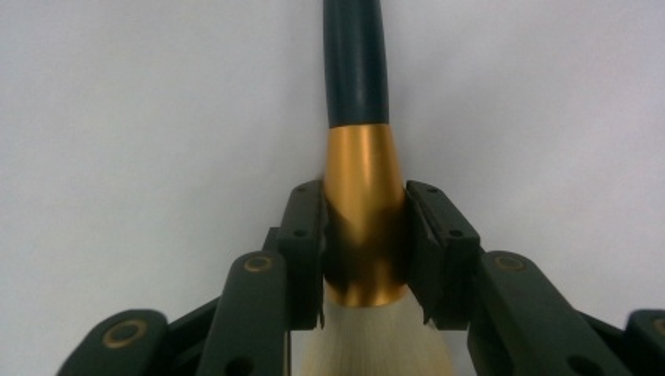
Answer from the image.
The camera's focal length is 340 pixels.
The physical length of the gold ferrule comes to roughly 4.3 cm.
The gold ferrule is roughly 1.8 cm across.
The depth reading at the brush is 7.7 cm.
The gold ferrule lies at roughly 7.9 cm from the camera.
